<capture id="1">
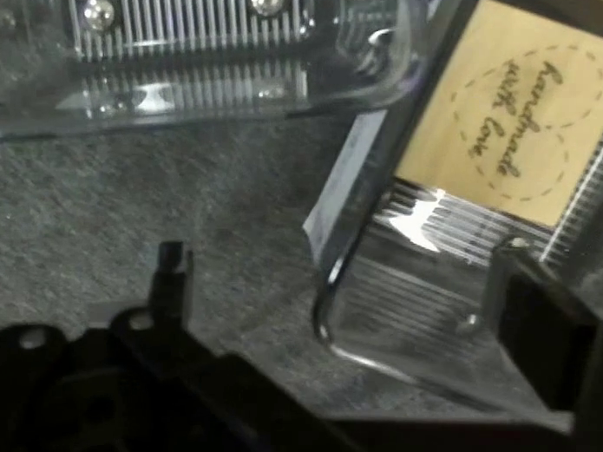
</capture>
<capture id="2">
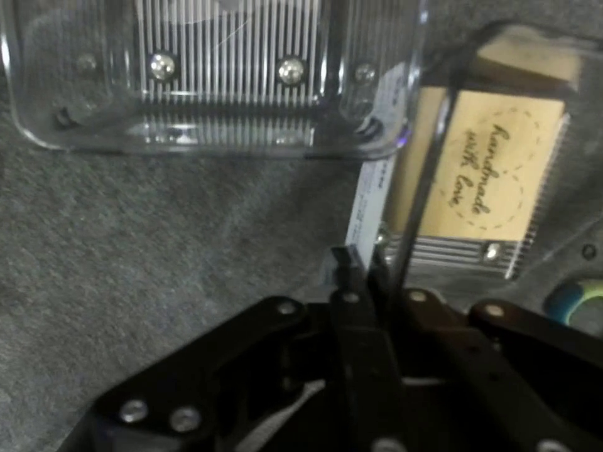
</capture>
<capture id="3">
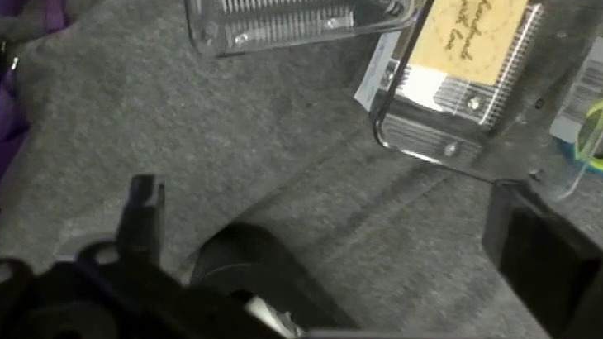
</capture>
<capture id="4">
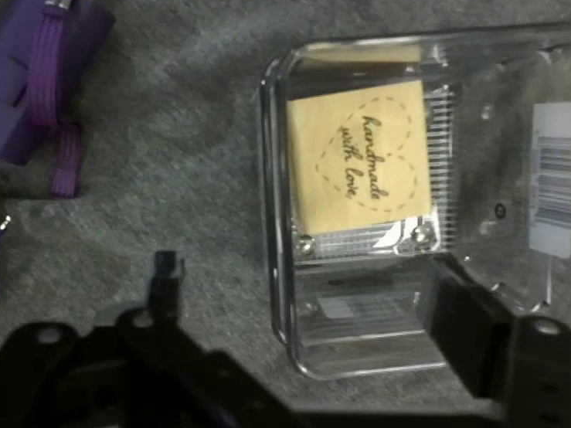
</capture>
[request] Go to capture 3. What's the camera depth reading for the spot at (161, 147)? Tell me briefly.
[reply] 36.3 centimetres, roughly.
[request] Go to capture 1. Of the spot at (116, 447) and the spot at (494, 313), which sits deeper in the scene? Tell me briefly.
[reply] The spot at (494, 313).
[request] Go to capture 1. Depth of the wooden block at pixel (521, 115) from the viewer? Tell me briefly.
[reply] 18.5 centimetres, roughly.
